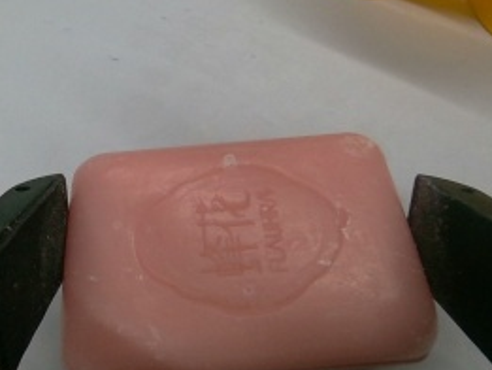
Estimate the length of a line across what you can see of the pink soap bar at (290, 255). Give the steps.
Real span ≈ 6.7 cm
Endpoints: (65, 276), (414, 245)
Span in the image = √((414 − 65)² + (276 − 245)²) = 350 px
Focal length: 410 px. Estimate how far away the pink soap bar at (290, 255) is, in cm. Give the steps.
Distance = focal length × real span ÷ span in the image = 410 × 6.7 ÷ 350 = 7.8 cm
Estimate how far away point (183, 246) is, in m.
0.076
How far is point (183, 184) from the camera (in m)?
0.081
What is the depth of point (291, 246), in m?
0.075
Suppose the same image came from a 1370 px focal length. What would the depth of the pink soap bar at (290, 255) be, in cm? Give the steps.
Distance = focal length × real span ÷ span in the image = 1370 × 6.7 ÷ 350 = 26.2 cm
